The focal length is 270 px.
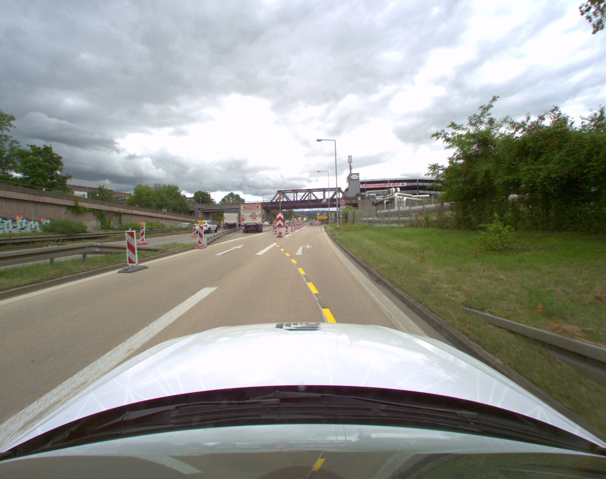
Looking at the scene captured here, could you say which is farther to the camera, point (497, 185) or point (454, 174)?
point (454, 174)

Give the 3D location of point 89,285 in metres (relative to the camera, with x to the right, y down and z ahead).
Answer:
(-5.22, 1.10, 6.65)

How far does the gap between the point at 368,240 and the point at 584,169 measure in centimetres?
870

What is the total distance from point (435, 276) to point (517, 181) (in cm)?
902

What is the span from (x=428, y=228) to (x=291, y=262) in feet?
43.6

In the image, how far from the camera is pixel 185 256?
38.9 feet

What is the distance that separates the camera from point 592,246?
815 centimetres

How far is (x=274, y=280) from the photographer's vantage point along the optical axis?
7144 mm

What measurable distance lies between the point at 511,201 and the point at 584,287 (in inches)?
388

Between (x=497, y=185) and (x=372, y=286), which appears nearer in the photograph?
(x=372, y=286)

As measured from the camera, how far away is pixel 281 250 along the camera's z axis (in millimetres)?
13788

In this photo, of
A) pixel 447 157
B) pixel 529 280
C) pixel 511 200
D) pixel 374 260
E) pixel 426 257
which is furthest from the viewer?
pixel 447 157

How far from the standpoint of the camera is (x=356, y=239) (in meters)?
16.5

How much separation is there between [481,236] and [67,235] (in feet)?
80.7

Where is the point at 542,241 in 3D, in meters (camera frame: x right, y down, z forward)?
(7.86, 0.05, 9.33)

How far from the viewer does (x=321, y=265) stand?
9.29 metres

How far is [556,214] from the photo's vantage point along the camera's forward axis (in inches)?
430

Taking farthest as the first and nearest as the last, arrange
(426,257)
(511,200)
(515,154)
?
(511,200)
(515,154)
(426,257)

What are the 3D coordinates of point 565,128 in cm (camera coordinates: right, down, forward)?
(918, -385, 971)

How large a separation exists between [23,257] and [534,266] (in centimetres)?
1218

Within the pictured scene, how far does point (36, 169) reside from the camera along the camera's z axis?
3657 cm

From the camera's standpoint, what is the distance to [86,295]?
5.71m

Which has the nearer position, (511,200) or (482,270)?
(482,270)
